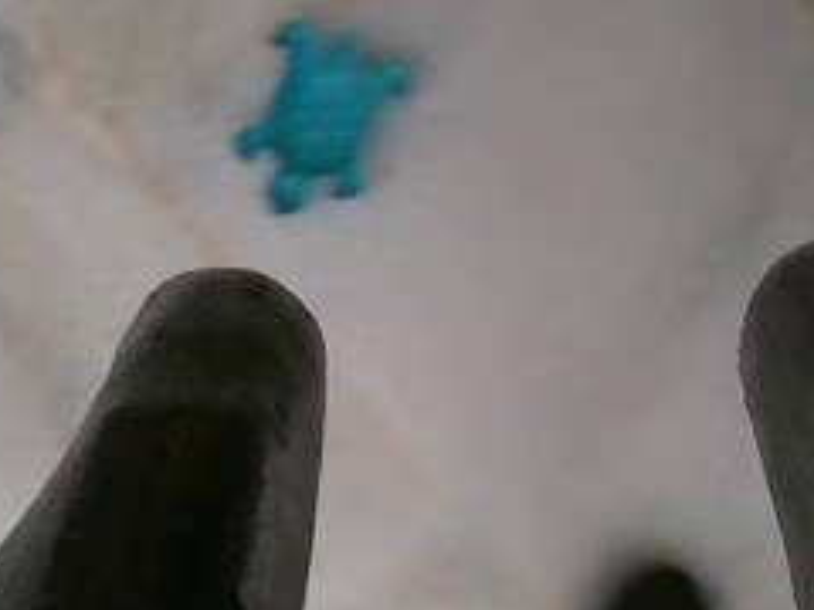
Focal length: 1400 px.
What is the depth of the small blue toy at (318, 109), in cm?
67.4
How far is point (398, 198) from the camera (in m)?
0.67
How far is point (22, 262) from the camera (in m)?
0.68
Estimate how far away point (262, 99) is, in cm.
67.9
